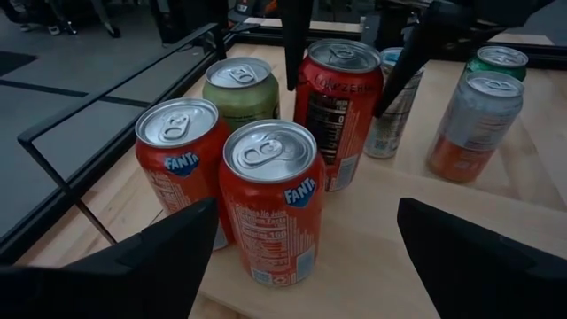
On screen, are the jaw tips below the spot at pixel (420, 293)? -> no
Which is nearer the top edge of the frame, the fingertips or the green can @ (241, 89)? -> the green can @ (241, 89)
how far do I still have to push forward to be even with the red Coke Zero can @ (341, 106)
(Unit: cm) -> 11.3
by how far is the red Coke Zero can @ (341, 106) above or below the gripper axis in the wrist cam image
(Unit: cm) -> 2.2 up
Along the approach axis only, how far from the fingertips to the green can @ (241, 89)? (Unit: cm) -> 13.4
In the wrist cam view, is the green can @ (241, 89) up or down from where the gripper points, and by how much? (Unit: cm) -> 3.3 up
